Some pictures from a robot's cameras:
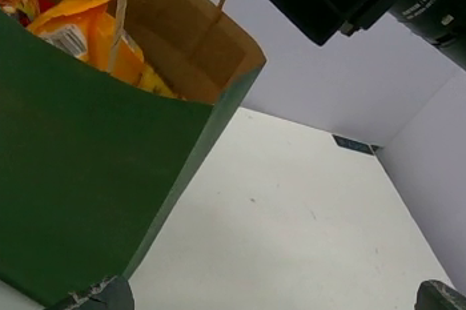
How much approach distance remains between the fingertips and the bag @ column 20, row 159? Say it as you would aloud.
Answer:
Nineteen centimetres.
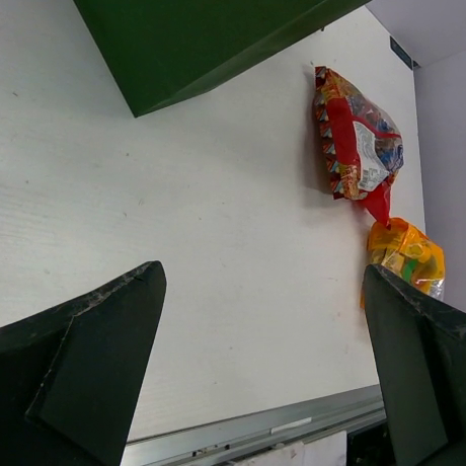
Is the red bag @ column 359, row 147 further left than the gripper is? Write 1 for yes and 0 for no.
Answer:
0
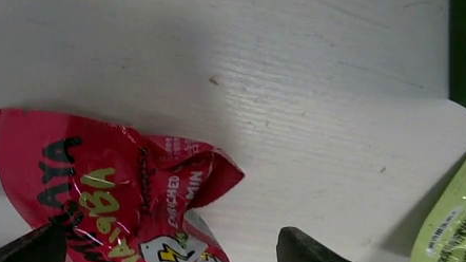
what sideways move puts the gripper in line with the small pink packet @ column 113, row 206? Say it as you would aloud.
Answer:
Left: two centimetres.
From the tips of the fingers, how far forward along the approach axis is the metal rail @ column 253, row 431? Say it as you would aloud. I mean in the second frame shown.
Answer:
Two centimetres.
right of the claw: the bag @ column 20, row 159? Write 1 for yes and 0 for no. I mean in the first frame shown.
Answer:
0
